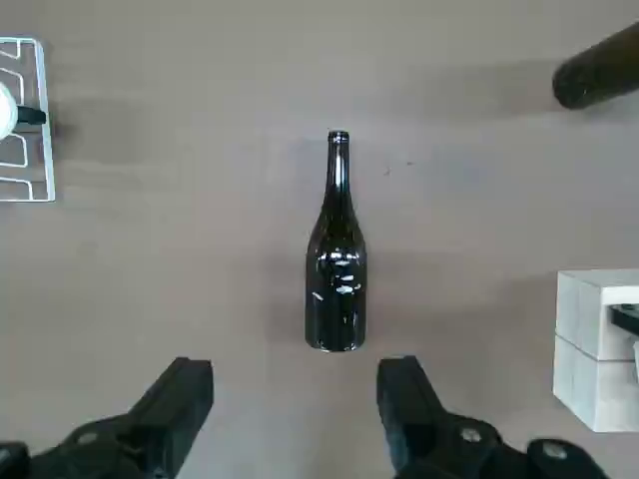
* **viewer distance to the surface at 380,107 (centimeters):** 54.9
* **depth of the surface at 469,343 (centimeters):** 59.6
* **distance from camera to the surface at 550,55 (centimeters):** 53.5
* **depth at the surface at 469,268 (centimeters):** 58.0
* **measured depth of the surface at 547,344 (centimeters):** 59.4
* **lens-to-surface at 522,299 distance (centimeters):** 58.5
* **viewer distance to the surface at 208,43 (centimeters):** 54.1
